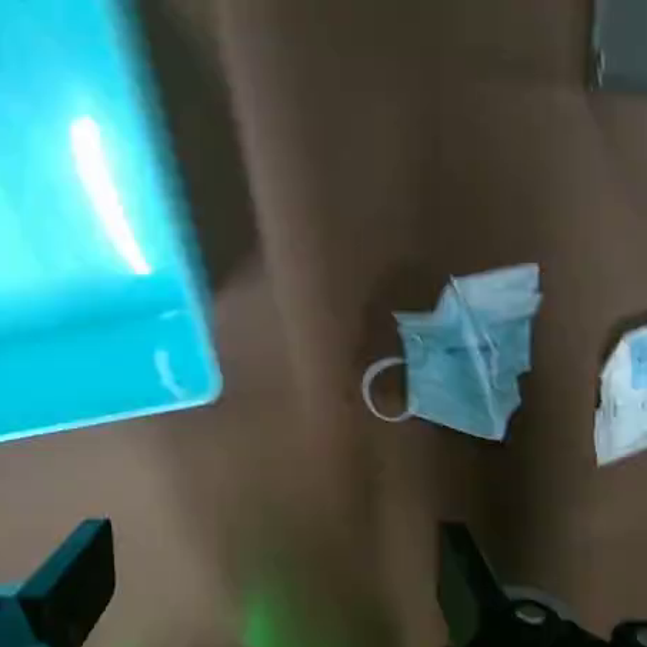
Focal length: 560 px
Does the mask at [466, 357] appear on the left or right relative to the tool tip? right
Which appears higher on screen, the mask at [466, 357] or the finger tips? the mask at [466, 357]
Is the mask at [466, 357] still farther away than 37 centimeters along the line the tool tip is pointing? no
